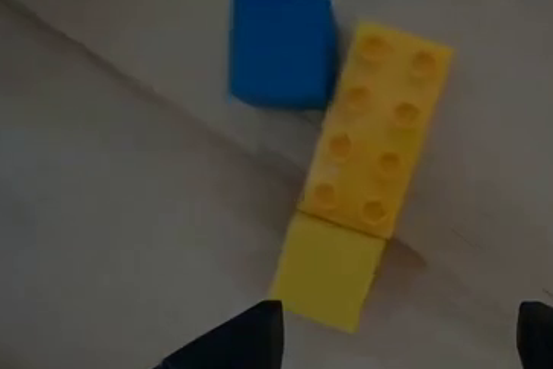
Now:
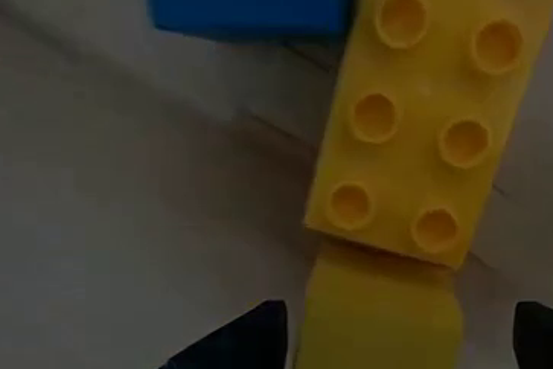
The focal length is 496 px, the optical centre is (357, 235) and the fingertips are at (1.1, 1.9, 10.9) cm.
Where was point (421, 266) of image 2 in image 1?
[365, 236]
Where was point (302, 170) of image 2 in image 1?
[299, 183]
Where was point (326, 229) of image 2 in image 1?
[311, 210]
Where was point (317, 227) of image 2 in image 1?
[306, 209]
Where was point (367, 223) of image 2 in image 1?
[335, 206]
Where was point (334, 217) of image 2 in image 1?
[316, 201]
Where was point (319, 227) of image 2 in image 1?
[307, 209]
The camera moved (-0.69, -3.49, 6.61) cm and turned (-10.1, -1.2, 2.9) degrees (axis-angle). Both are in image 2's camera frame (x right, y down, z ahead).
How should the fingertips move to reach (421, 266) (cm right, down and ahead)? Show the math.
Same point in image 1: (365, 236)
Lens distortion: small
Without the rotation = (365, 236) rotated by (10.1, 1.2, -2.9) degrees = (373, 147)
Parallax in y = 147 - 266 = -119 px
Pixels from centre = 147 - 235 = -88 px
Depth = (focal length * move down - pixels from centre * move ahead) / parallax = (496 * (-3.49) - (-88) * 6.61) / (-119) = (-1731.04 - (-581.68)) / (-119) = -1149.36 / (-119) = 9.7 cm
Right of the camera = (x - centre x) * depth / focal length = (421 - 357) * 9.7 / 496 = 1.3 cm
Down from the camera = (y - centre y) * depth / focal length = (266 - 235) * 9.7 / 496 = 0.6 cm
From the fingertips = (right, down, depth) - fingertips = (1.3, 0.6, 9.7) - (1.1, 1.9, 10.9) = (0.2, -1.3, -1.2) cm
Between the fingers? maybe
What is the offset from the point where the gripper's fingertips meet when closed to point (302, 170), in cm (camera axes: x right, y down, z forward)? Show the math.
Same point in image 1: (299, 183)
Lens distortion: small
Without the rotation = (299, 183) rotated by (10.1, 1.2, -2.9) degrees = (303, 95)
Parallax in y = 95 - 170 = -75 px
Pixels from centre = 95 - 235 = -140 px
Depth = (focal length * move down - pixels from centre * move ahead) / parallax = (496 * (-3.49) - (-140) * 6.61) / (-75) = (-1731.04 - (-925.4)) / (-75) = -805.64 / (-75) = 10.7 cm
Right of the camera = (x - centre x) * depth / focal length = (302 - 357) * 10.7 / 496 = -1.2 cm
Down from the camera = (y - centre y) * depth / focal length = (170 - 235) * 10.7 / 496 = -1.4 cm
From the fingertips = (right, down, depth) - fingertips = (-1.2, -1.4, 10.7) - (1.1, 1.9, 10.9) = (-2.3, -3.3, -0.2) cm
Between the fingers? no
